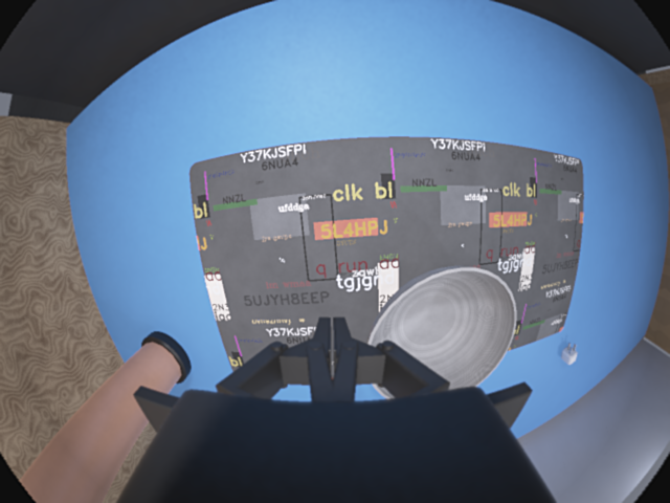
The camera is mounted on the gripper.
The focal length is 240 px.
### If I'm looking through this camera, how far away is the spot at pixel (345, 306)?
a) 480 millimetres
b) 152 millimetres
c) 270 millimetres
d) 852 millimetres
c

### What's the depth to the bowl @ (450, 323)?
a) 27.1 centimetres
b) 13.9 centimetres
a

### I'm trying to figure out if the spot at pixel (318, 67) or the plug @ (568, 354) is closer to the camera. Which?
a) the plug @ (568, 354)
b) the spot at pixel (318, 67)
b

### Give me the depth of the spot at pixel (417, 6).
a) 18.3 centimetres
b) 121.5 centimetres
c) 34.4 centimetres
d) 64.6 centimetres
a

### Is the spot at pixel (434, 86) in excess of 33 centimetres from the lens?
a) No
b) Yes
a

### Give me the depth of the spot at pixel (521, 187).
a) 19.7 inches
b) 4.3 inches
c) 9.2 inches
c

